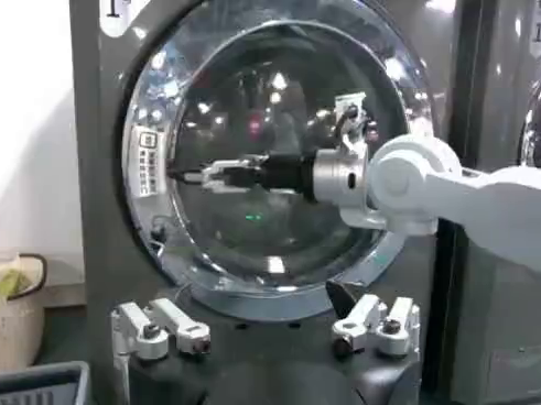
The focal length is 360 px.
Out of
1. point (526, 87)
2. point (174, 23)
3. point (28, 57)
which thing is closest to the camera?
point (174, 23)

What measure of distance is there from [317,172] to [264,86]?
24.4 centimetres

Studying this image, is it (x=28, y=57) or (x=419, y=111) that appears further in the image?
(x=28, y=57)

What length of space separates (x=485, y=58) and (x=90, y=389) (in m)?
0.921

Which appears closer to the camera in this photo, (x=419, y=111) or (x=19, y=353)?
(x=419, y=111)

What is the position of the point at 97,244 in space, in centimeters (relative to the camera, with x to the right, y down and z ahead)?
(-27.4, 6.7, 55.6)

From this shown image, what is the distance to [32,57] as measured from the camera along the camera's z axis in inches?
43.95

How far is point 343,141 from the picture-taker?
0.407 meters

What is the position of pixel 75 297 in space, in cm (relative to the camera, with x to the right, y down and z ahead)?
(-70.8, 34.6, 126.3)

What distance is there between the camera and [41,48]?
1.121 metres

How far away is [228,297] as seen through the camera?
588mm

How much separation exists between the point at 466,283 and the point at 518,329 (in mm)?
165

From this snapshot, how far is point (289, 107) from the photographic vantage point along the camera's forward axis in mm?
609

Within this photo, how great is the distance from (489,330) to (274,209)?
0.570 m

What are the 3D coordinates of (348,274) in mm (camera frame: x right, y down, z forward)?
(135, 126, 644)

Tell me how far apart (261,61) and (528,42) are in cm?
55.0

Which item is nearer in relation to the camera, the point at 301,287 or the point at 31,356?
the point at 301,287

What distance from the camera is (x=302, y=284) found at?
631mm

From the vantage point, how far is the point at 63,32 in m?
1.137

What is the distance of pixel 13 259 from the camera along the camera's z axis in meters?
1.143

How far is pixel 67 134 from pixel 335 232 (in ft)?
3.326

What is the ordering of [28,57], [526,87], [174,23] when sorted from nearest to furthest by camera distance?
[174,23]
[526,87]
[28,57]

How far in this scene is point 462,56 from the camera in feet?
2.480
